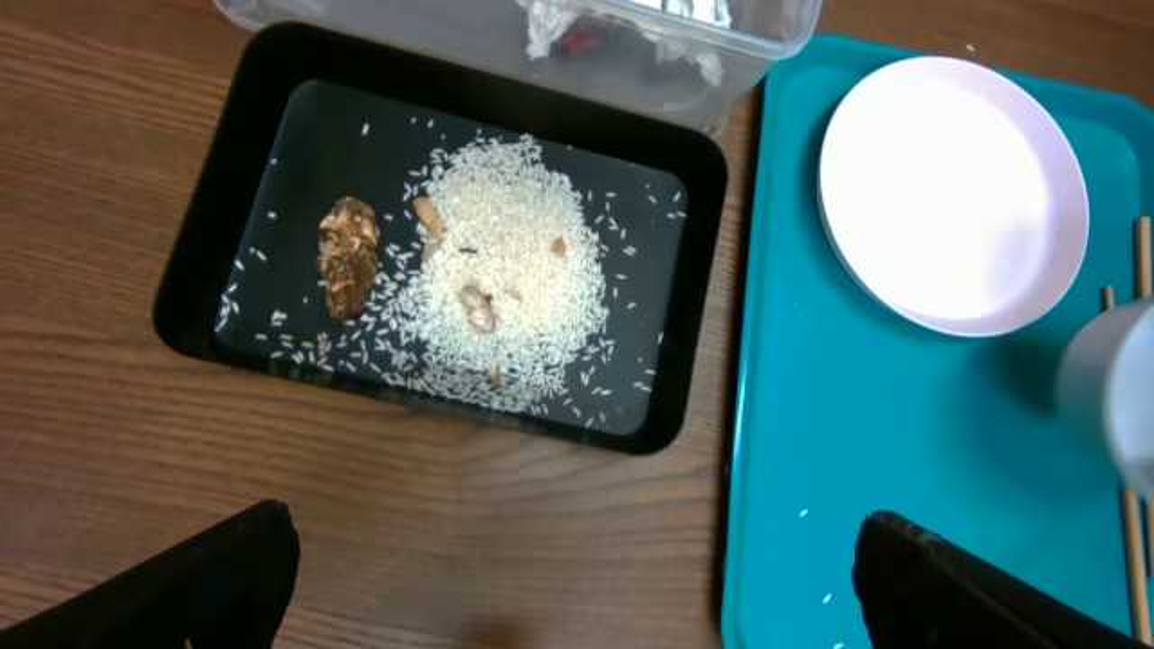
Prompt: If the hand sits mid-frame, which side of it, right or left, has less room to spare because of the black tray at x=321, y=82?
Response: left

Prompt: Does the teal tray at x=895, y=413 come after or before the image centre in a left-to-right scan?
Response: after

